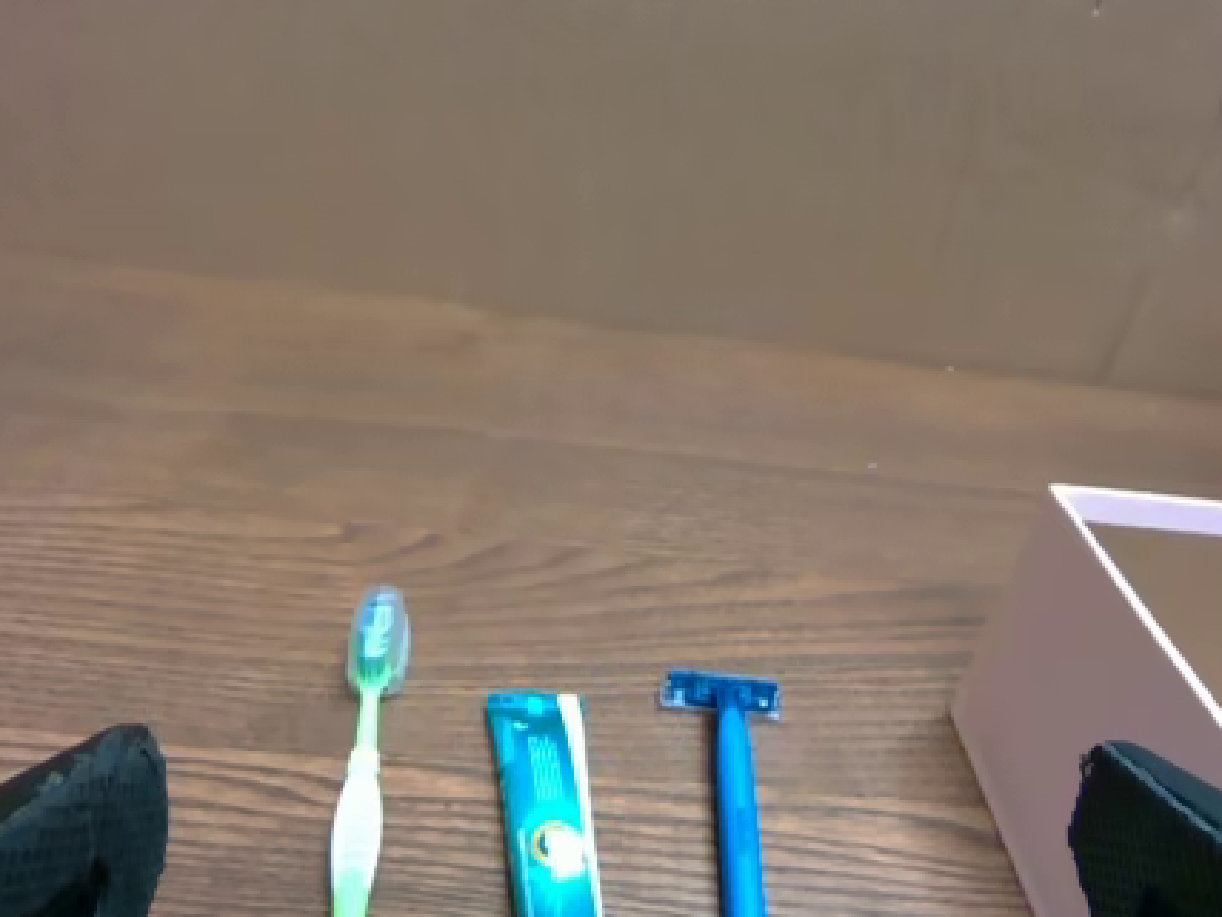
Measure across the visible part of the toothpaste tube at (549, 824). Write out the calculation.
Real span ~ 2.4 cm
Edge pixels: (506, 829), (588, 821)
Apparent span = sqrt((588 - 506)**2 + (829 - 821)**2) = 82 px
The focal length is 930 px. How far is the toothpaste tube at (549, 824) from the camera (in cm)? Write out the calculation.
Depth = focal length * real span / apparent span = 930 * 2.4 / 82 = 27.2 cm
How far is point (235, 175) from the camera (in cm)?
56.1
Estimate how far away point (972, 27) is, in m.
0.52
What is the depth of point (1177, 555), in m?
0.30
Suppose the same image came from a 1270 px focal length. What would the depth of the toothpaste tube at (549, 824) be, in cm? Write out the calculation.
Depth = focal length * real span / apparent span = 1270 * 2.4 / 82 = 37.2 cm
